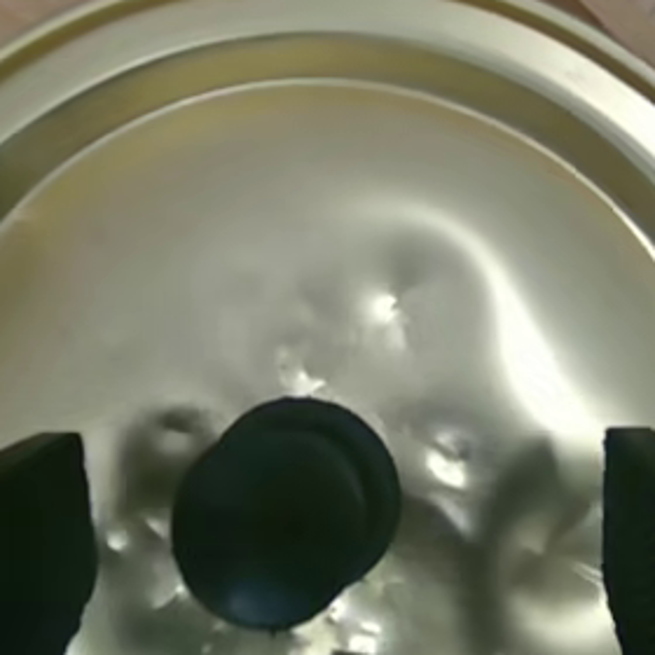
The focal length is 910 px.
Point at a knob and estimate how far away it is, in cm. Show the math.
Position in the image: (288, 513)
Edges: (216, 442), (350, 583)
Size in the image = √((350 - 216)² + (583 - 442)²) = 195 px
Actual size ≈ 2.3 cm
Distance from the camera = focal length × actual size / size in the image = 910 × 2.3 / 195 = 10.7 cm
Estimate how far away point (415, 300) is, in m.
0.138
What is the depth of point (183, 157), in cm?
14.5
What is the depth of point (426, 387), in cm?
13.4
